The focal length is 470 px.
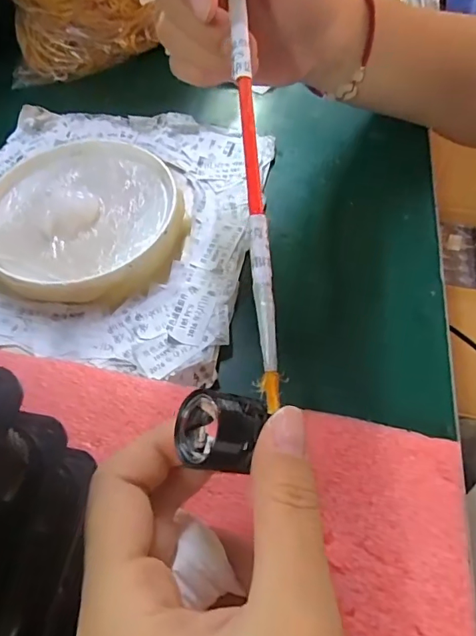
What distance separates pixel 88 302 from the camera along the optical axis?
0.831 feet

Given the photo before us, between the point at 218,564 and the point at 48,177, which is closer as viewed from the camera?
the point at 218,564

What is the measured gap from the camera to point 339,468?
0.664ft

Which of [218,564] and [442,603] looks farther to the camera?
[442,603]

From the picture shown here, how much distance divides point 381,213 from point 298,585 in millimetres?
235

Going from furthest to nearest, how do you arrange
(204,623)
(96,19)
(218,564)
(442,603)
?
(96,19) → (442,603) → (218,564) → (204,623)

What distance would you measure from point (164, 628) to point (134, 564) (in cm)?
1.6

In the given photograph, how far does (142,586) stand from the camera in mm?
122

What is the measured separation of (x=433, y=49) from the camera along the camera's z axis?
286 millimetres

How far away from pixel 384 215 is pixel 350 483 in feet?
0.556

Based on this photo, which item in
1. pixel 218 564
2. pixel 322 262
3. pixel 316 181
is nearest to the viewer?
pixel 218 564

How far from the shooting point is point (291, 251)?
11.11 inches

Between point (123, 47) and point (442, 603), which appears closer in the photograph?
point (442, 603)

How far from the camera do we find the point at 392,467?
20.2cm

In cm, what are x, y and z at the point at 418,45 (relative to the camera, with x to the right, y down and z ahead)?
(10.9, -16.5, 28.1)

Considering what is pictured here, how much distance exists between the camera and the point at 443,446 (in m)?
0.206

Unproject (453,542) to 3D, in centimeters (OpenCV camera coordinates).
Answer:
(8.1, 8.5, 18.8)

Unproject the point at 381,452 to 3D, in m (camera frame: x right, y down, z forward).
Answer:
(0.060, 0.056, 0.205)

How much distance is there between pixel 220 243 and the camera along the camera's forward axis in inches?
10.96

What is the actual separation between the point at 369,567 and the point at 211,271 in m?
0.160

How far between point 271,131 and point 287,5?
0.414ft

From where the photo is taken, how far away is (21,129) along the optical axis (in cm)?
33.6

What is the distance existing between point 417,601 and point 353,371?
98 millimetres
